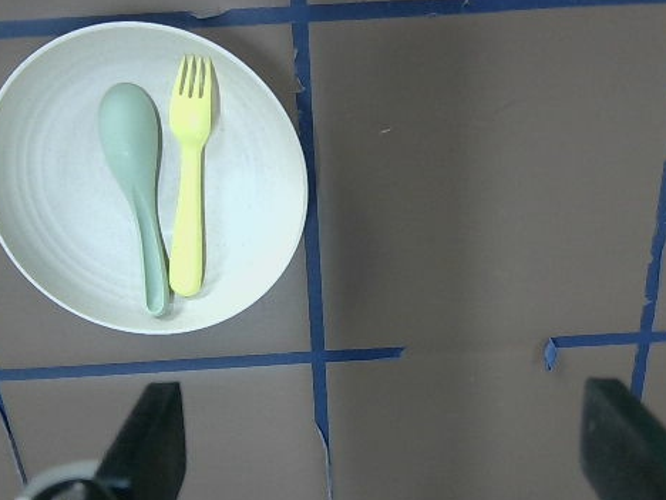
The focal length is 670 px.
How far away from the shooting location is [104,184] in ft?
1.398

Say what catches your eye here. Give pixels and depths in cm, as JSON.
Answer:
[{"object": "grey-green spoon", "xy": [144, 178], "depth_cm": 41.2}, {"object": "pale-yellow fork", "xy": [188, 200], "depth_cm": 42.1}]

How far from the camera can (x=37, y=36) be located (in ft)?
1.294

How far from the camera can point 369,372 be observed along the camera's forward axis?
492 mm

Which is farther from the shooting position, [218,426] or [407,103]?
[218,426]

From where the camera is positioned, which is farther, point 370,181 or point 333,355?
point 333,355

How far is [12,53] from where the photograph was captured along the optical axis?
1.304 feet

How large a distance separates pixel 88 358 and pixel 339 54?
10.90 inches

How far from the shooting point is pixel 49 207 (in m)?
0.424

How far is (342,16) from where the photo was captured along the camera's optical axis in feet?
1.298

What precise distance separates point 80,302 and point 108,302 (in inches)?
0.70

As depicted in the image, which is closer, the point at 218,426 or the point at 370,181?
the point at 370,181

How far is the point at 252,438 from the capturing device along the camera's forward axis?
51.2 centimetres

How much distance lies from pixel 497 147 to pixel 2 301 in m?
0.351

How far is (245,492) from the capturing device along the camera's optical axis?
532mm

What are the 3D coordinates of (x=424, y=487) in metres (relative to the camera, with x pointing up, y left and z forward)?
(-0.189, -0.073, 0.536)

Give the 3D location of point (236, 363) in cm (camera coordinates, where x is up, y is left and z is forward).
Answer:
(-8.3, 7.0, 48.7)

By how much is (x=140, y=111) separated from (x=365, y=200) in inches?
5.99
